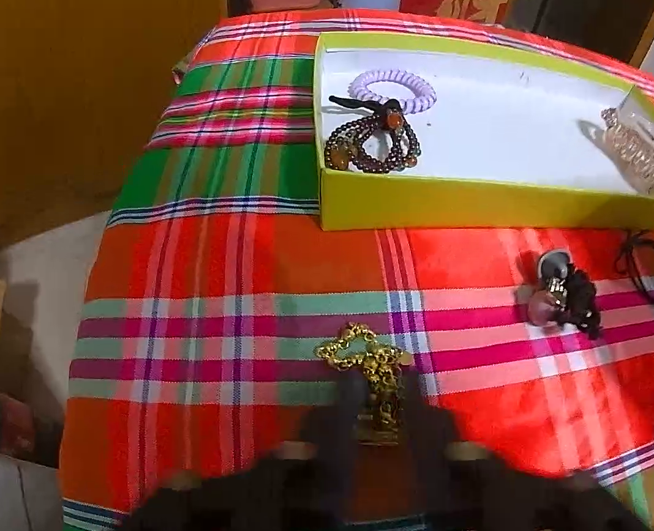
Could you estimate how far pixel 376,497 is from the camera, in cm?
10.5cm
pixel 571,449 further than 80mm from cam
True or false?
true
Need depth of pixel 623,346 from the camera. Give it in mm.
130mm
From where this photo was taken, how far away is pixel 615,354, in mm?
128mm
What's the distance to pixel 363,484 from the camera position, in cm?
10.8cm
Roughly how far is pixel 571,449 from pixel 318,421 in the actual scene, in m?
0.100m
